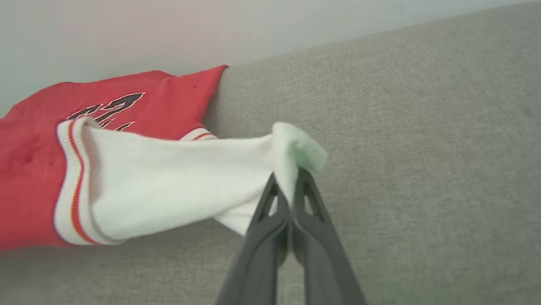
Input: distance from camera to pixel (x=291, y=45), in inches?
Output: 18.1 inches
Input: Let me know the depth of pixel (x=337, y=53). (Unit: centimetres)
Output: 28.0 centimetres
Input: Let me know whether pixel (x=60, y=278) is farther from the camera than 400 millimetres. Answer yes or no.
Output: no
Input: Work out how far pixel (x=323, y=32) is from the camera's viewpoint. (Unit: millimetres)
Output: 439 millimetres
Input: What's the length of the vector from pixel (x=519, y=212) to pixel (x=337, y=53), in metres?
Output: 0.199 metres
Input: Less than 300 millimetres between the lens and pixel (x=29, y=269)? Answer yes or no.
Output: yes
